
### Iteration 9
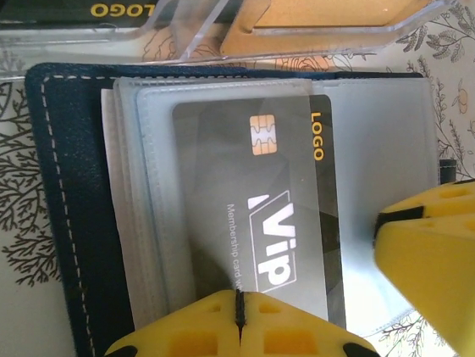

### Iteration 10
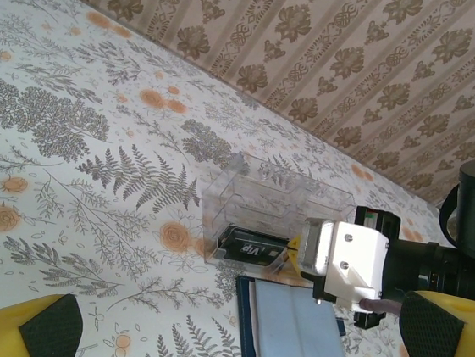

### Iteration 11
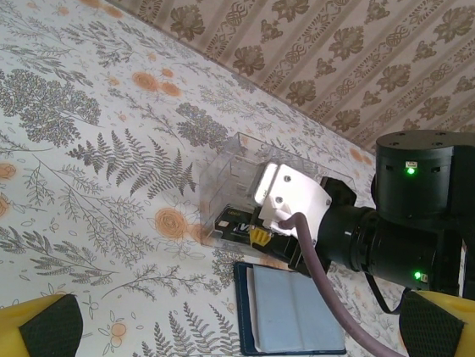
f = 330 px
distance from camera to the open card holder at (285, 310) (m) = 0.39
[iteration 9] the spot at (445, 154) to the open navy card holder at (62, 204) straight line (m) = 0.18
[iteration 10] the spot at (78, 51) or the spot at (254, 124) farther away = spot at (254, 124)
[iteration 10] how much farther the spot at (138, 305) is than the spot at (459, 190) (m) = 0.09
